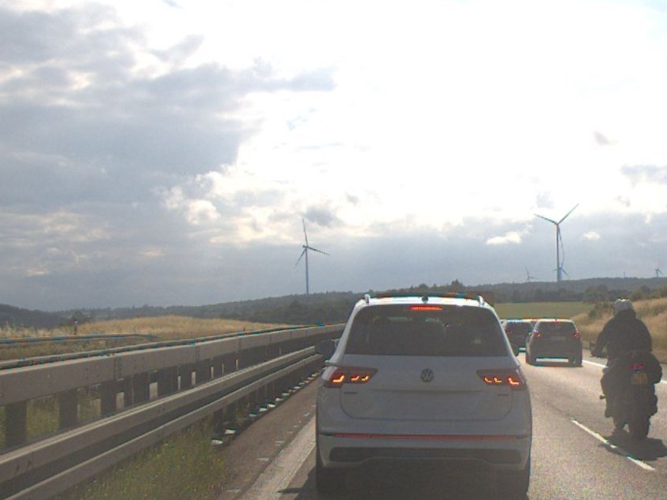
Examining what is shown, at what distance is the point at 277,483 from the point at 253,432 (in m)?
5.61

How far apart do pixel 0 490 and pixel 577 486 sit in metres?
6.08

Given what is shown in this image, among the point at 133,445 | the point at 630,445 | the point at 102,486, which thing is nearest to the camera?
the point at 102,486

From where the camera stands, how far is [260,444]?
49.9ft

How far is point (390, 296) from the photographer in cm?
1037

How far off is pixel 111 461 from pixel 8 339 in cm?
4667

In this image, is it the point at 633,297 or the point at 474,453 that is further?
the point at 633,297

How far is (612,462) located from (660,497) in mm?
2561

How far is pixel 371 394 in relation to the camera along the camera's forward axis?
10.1 metres

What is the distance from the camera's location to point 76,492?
27.0ft

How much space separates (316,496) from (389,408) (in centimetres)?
119

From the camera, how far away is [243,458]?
543 inches

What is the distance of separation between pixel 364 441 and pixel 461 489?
3.52 feet

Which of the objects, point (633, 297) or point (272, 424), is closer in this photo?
point (633, 297)

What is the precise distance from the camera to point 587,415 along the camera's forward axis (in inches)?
766

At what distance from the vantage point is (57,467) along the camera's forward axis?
7874 mm

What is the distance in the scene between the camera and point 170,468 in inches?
378

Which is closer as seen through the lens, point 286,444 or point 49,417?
point 49,417

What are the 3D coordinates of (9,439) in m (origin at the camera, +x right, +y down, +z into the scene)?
(-2.30, 1.29, 9.25)

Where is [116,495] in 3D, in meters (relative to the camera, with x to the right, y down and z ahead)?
(-1.39, 1.50, 8.27)

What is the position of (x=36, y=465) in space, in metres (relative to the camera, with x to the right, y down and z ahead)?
(-1.65, 1.14, 7.22)

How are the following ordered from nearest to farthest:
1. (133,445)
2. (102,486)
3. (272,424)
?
(102,486) → (133,445) → (272,424)

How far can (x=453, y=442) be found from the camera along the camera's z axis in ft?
33.0
